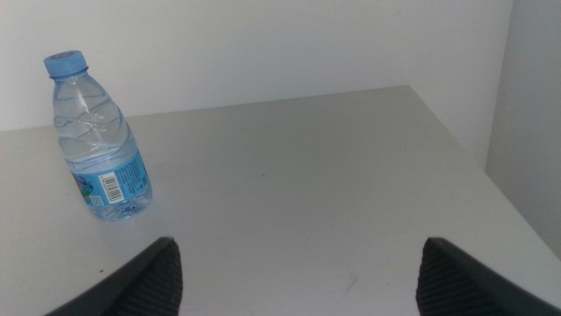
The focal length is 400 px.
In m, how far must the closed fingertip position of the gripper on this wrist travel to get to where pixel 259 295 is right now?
0.20

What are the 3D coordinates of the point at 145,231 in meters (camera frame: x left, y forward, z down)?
(0.131, 0.385, 0.071)

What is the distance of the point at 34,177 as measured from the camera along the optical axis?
49.8cm

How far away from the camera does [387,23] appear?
0.57 meters

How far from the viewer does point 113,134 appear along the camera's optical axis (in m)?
0.37

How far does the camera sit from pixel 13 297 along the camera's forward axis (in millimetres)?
329

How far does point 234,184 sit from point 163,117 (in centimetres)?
24.2

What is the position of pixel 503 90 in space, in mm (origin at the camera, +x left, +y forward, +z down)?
(-351, 629, -105)

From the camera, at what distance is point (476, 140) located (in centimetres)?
68.6

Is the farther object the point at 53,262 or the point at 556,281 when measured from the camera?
the point at 53,262

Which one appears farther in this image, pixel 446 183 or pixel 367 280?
pixel 446 183

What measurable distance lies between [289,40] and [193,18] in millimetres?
139

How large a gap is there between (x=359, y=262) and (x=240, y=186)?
6.46 inches

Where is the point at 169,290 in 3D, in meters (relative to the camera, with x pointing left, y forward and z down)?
(0.030, 0.108, 0.036)

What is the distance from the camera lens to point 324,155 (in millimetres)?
468

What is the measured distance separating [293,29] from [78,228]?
0.38 m

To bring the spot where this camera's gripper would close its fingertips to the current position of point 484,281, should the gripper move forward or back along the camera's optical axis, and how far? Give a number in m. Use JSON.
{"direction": "back", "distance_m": 0.030}

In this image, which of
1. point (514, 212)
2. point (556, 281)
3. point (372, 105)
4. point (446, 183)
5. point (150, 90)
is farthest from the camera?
point (150, 90)

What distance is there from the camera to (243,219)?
38.4 cm

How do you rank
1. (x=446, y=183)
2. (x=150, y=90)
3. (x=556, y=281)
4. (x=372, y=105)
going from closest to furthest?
(x=556, y=281), (x=446, y=183), (x=372, y=105), (x=150, y=90)

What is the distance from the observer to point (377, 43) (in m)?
0.59

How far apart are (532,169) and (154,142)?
21.57 inches

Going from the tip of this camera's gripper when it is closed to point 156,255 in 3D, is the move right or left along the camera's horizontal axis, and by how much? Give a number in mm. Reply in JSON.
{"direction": "left", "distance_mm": 38}

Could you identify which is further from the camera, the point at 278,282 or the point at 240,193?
the point at 240,193

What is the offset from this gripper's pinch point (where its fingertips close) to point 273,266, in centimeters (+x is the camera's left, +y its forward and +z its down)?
(1.3, 20.9, 5.8)

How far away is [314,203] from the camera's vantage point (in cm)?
39.4

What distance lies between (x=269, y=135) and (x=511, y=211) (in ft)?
0.96
